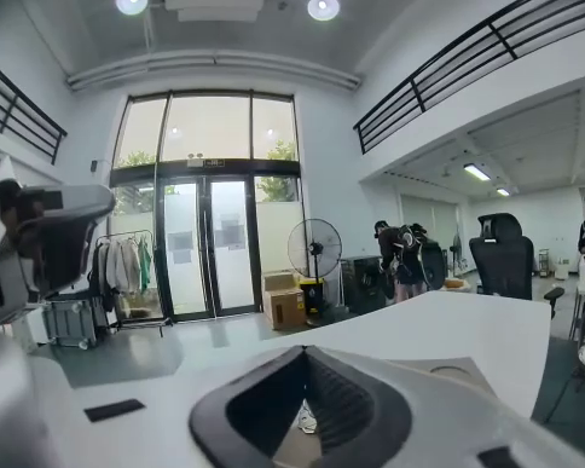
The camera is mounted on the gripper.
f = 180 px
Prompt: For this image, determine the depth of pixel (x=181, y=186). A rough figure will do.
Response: 284 cm.

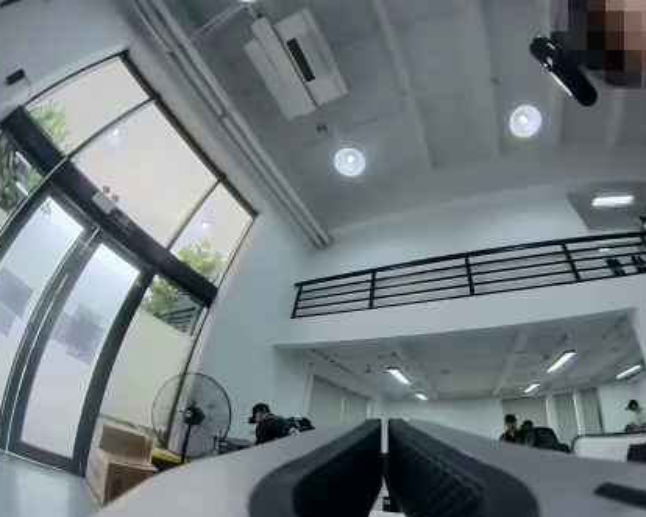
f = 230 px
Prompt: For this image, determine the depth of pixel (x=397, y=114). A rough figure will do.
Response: 395 cm.

